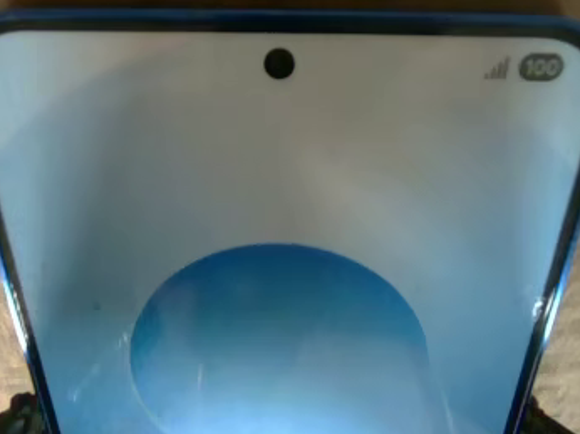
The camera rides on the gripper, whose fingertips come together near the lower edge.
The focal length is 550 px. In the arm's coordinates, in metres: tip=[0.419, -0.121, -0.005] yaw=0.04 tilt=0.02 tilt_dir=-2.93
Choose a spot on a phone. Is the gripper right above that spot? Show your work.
Phone: pixel (285, 183)
Going straight down, the gripper lands at: (287, 429)
Error right in the picture: about 0.000 m
Error up in the picture: about 0.049 m
Picture right, in the arm's axes = (cos(yaw), sin(yaw)) = (cos(0.04), sin(0.04)) = (0.999, 0.040)
Picture up, in the arm's axes = (-sin(yaw), cos(yaw)) = (-0.040, 0.999)
Move = error right * picture right + error up * picture up = 0.000 * (0.999, 0.040) + 0.049 * (-0.040, 0.999) = (-0.002, 0.049) m
Target = tip + move = (0.419, -0.121) + (-0.002, 0.049) = (0.417, -0.072) m
Distance to move = sqrt((-0.002)^2 + 0.049^2) = 0.049 m
Lined up (within 0.02 m)? 0.049 >= 0.02, so no
